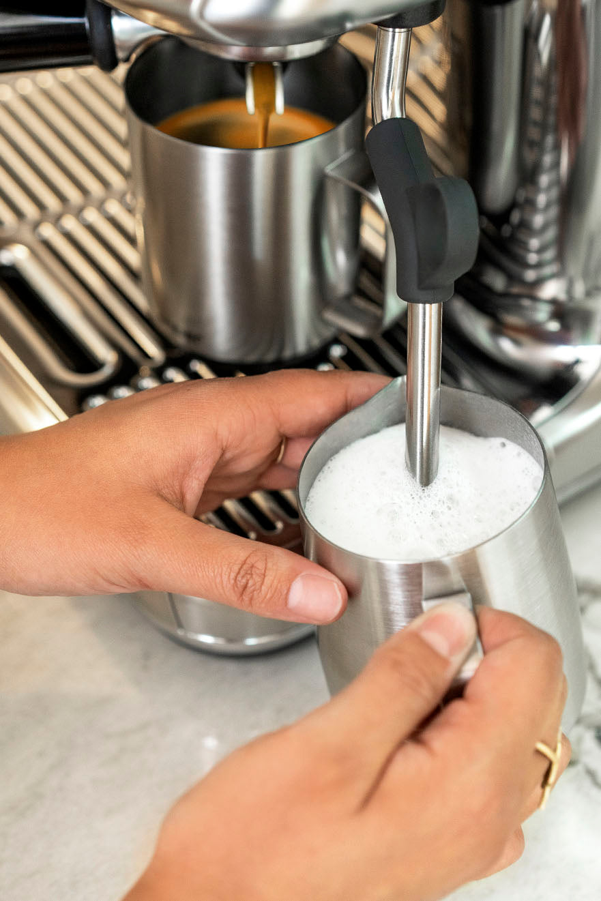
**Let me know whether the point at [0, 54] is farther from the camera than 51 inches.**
no

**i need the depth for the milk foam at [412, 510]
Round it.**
20 inches

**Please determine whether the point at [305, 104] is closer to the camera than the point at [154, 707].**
no

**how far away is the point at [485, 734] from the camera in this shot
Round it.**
17 inches

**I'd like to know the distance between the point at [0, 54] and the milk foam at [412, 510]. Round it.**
9 inches

